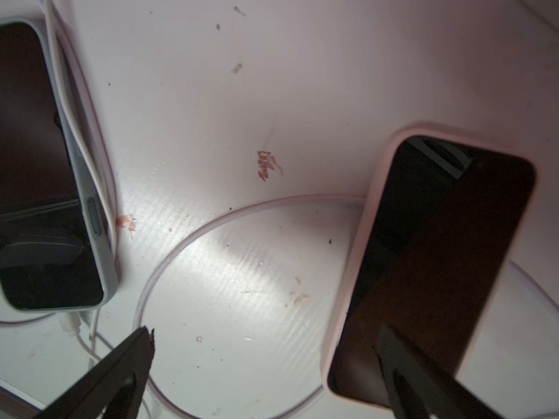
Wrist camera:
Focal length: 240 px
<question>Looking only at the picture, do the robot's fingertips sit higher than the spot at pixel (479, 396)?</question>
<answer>yes</answer>
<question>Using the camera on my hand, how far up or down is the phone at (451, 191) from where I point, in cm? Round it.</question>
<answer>up by 4</answer>
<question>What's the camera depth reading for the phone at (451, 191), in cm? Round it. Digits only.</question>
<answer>12</answer>
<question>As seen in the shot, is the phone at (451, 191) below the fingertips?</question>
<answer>no</answer>
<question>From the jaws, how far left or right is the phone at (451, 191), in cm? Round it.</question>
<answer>right by 10</answer>
